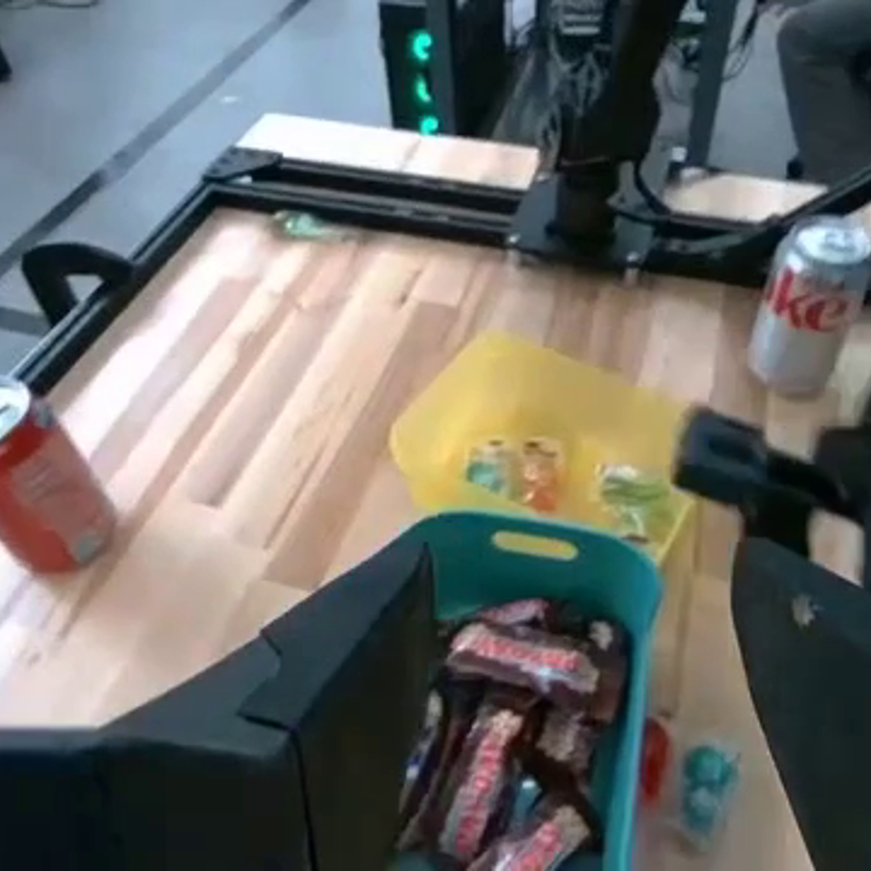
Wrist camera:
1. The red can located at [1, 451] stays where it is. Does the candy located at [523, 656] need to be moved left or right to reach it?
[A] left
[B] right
A
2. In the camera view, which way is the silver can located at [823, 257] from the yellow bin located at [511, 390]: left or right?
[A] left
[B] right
B
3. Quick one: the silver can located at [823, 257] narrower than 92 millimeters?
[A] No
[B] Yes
B
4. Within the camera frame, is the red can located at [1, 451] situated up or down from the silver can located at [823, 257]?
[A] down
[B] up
A
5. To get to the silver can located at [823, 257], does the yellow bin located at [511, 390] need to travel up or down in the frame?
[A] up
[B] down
A
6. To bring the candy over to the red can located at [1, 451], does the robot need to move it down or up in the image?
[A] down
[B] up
B
